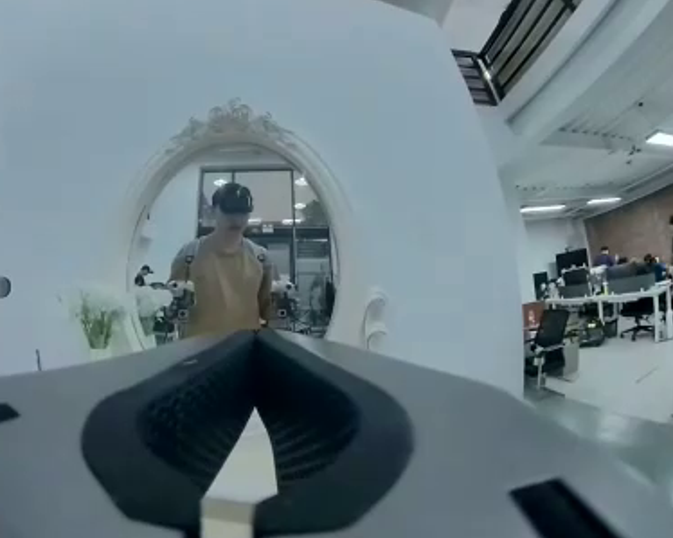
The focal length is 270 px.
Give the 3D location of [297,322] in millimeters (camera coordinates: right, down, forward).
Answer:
(-78, 115, 585)

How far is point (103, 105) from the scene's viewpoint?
1.522 feet

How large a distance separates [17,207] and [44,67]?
0.574m

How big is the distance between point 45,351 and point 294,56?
3.237ft

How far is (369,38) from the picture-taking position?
0.658 m

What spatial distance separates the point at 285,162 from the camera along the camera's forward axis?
0.569m

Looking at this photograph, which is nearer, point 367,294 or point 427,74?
point 367,294

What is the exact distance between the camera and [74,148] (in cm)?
43.8

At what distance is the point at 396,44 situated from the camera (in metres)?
0.674

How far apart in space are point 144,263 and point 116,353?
0.214 meters

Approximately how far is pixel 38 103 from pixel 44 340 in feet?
2.407

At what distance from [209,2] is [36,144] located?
761mm

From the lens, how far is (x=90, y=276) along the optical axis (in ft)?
1.452

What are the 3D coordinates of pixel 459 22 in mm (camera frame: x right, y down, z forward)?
(2182, -3519, 3097)

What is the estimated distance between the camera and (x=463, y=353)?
1.976ft

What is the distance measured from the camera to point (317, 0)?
65.0 cm

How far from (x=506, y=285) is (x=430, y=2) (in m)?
4.895

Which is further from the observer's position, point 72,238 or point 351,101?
point 351,101

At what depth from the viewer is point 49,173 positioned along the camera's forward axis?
16.42 inches

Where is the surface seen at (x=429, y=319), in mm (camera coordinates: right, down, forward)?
(191, 106, 590)
